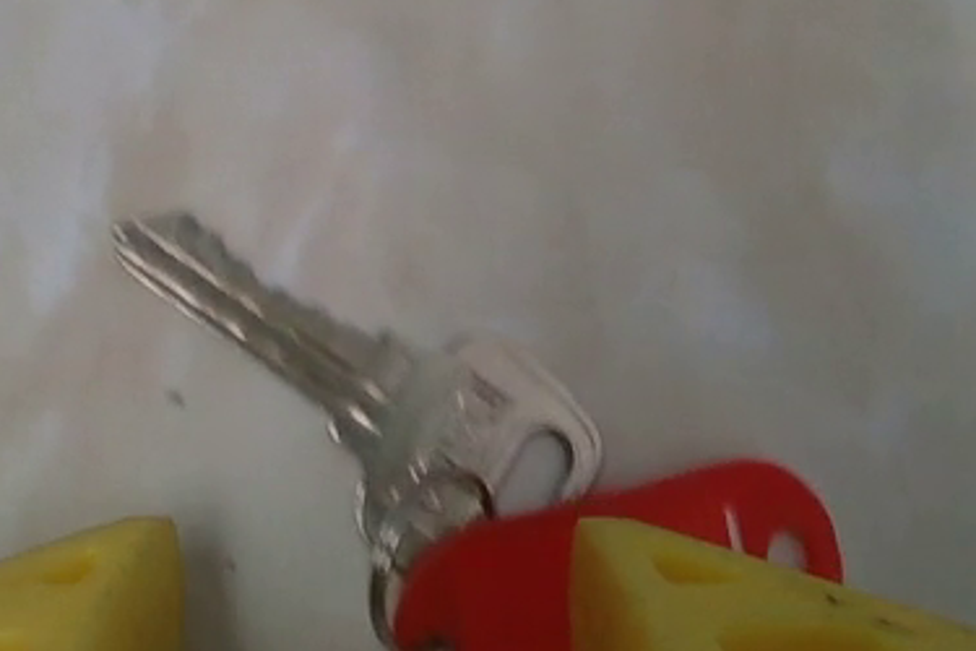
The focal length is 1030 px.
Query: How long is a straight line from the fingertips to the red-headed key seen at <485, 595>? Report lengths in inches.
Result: 0.4 inches
